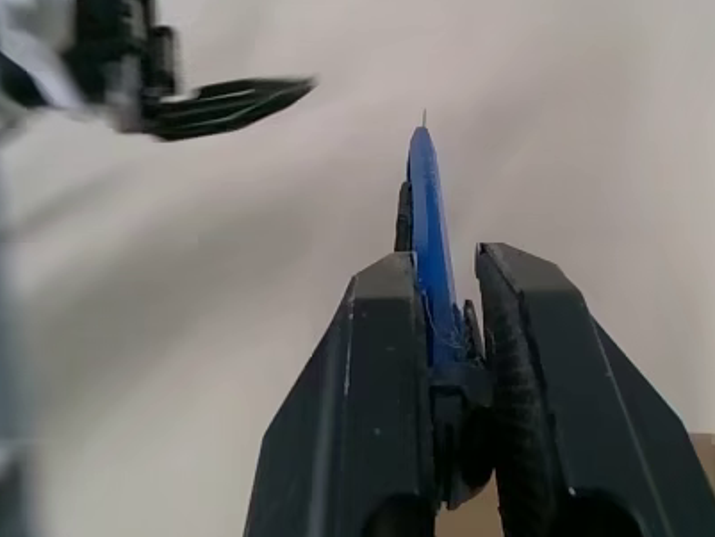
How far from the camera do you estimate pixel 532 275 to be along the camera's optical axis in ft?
0.26

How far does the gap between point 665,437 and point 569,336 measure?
1.3cm

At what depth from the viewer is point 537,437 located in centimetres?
6.3

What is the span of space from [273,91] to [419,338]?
0.26 metres

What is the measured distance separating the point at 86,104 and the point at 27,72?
0.03 metres

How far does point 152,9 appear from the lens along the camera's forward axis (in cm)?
31.1

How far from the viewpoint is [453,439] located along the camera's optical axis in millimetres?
74

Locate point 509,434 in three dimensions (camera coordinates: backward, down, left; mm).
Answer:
(-71, 17, -15)

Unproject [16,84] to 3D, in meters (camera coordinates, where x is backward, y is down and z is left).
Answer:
(-0.313, -0.081, 0.149)

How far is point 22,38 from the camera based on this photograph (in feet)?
0.91

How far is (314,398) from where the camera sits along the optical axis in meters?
0.07

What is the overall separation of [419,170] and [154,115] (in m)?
0.22

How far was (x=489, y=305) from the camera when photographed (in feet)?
0.28

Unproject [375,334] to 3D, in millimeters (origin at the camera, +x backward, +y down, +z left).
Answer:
(-71, 6, -2)

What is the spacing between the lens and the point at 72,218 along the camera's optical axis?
405mm

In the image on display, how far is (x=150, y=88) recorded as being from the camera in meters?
0.31
